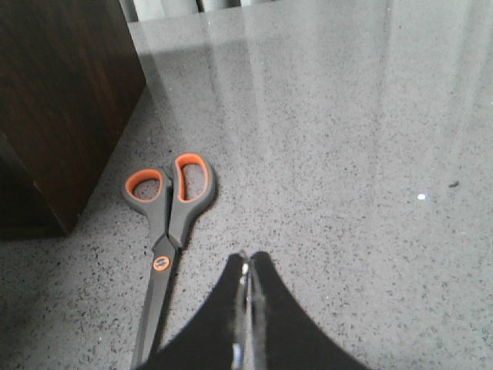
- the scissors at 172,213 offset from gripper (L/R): 56 mm to the left
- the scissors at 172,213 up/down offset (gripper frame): 54 mm down
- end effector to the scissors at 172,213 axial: 157 mm
